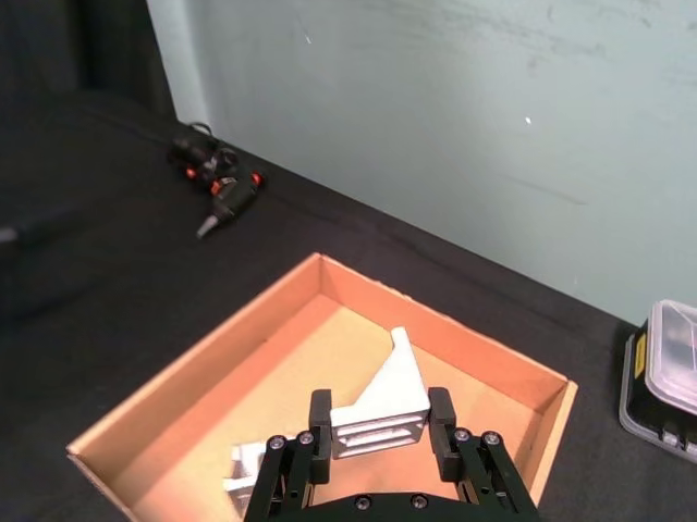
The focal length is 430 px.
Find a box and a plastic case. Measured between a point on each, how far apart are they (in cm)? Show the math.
Box: at (313, 332), depth ≈ 32.5 cm
Plastic case: at (659, 375), depth ≈ 25.5 cm
Difference in the image plane ≈ 21.4 cm
Depth difference = 32.5 - 25.5 = 7.0 cm
Straight-line distance = √(difference in the image plane² + depth difference²) = √(21.4² + 7.0²) = 22.5 cm
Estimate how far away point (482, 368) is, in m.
0.295
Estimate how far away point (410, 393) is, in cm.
15.5
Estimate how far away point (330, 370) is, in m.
0.300
